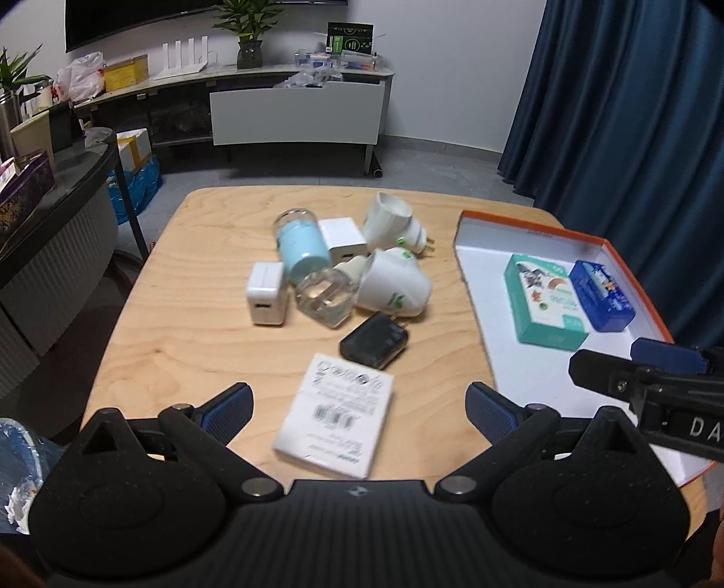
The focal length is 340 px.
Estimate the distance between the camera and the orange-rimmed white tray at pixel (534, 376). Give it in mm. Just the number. 264
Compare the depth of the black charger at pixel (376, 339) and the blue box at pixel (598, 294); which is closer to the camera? black charger
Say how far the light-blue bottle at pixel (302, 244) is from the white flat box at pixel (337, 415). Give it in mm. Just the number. 155
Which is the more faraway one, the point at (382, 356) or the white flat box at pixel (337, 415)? point at (382, 356)
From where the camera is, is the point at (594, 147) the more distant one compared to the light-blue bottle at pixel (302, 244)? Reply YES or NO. YES.
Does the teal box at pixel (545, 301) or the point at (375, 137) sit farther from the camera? point at (375, 137)
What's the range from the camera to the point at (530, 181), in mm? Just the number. 1351
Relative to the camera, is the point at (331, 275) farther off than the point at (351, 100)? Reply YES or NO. NO.
